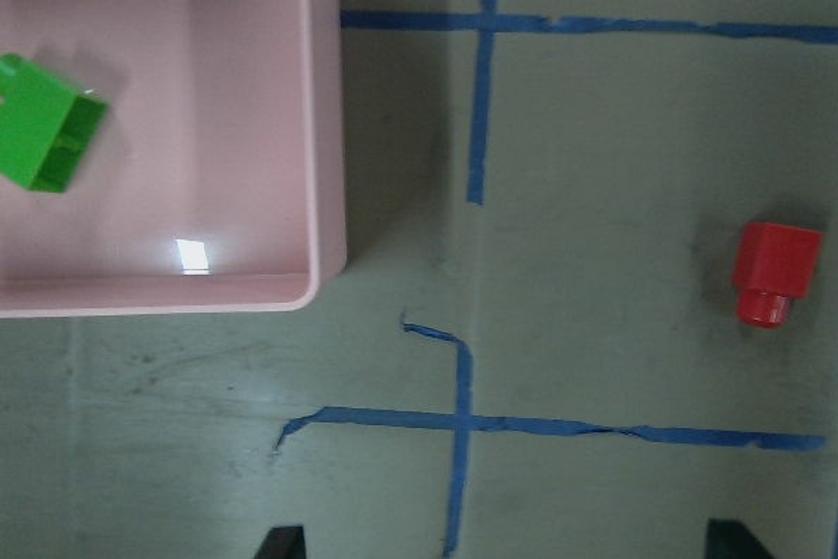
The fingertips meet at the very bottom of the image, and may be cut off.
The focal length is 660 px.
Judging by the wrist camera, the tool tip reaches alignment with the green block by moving up.
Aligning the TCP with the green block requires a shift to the left.
